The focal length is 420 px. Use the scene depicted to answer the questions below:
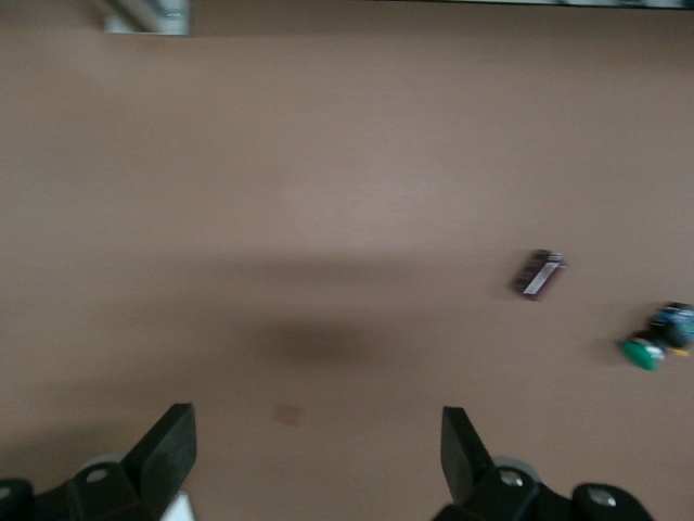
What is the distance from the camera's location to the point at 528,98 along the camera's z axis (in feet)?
1.472

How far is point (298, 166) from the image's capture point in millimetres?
459

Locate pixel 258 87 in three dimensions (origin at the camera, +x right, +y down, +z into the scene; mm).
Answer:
(-99, -189, 452)

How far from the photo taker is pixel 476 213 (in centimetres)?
46.0

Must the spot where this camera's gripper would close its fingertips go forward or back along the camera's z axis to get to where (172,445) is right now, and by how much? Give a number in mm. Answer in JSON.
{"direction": "back", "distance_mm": 33}

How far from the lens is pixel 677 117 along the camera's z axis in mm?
448

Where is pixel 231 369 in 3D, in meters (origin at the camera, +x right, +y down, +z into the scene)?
(-0.135, 0.123, 0.479)

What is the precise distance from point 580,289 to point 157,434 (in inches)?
18.23

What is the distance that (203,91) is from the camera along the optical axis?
1.489 feet

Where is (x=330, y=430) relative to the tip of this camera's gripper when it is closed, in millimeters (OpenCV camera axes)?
(-12, 134, 319)

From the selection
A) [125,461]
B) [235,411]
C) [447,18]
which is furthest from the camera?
[235,411]

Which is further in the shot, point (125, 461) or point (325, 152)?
point (325, 152)

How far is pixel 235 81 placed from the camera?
45.2 centimetres

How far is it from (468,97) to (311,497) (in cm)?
48.8

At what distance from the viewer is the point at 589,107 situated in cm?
44.8

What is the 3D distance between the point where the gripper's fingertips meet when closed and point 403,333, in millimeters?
317

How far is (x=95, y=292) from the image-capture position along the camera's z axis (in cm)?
47.4

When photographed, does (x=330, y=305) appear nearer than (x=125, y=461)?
No

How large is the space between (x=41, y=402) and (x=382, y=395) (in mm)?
397

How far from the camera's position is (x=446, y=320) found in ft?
1.542

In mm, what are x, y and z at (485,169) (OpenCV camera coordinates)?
(147, -100, 456)

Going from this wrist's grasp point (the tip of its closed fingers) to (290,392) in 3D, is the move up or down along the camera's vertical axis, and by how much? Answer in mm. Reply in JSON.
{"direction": "down", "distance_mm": 89}

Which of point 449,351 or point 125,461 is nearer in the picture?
point 125,461

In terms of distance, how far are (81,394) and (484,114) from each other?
21.85 inches

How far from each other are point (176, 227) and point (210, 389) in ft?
0.618

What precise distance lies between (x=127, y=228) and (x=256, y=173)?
0.521 ft

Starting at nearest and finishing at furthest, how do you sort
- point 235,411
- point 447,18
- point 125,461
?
point 125,461 < point 447,18 < point 235,411
